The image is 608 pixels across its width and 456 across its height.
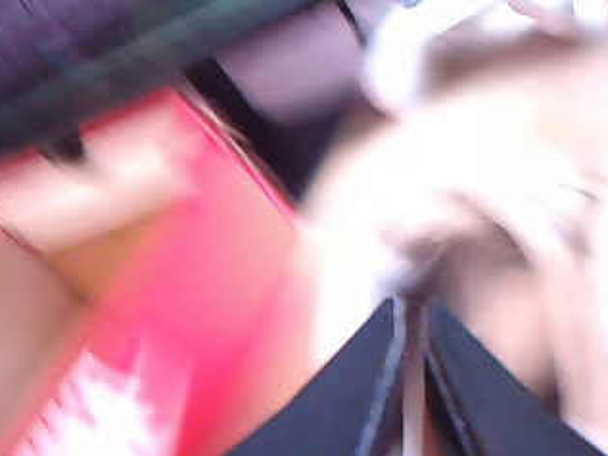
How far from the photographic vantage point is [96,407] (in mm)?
369

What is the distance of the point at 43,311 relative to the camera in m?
0.613

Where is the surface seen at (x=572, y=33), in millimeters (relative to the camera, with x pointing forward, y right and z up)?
(520, 166, 121)

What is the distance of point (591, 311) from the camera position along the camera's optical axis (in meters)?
0.216

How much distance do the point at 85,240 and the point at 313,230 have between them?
6.18 inches

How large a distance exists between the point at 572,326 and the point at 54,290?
18.34 inches

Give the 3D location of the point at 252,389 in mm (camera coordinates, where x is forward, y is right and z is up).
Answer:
(439, -24, -78)

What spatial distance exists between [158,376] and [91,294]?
0.239 metres

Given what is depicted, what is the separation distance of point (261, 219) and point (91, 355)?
137 millimetres

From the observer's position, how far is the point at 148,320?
399 millimetres

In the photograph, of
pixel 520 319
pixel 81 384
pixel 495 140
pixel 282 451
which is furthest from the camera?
pixel 495 140

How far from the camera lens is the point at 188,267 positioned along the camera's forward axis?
0.426m

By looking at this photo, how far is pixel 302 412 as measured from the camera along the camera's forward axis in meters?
0.097

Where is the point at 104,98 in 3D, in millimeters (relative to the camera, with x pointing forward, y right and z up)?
(569, -127, 83)

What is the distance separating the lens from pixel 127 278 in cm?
59.4

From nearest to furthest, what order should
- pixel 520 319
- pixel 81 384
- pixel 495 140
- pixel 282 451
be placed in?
1. pixel 282 451
2. pixel 520 319
3. pixel 81 384
4. pixel 495 140

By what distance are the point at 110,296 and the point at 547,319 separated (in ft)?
1.324

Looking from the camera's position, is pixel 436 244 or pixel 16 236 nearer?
pixel 436 244

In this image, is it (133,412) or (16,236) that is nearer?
(133,412)

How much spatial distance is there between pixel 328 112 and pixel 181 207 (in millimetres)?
252

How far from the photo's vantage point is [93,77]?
1.843 ft

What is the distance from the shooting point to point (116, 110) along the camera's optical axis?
22.44 inches
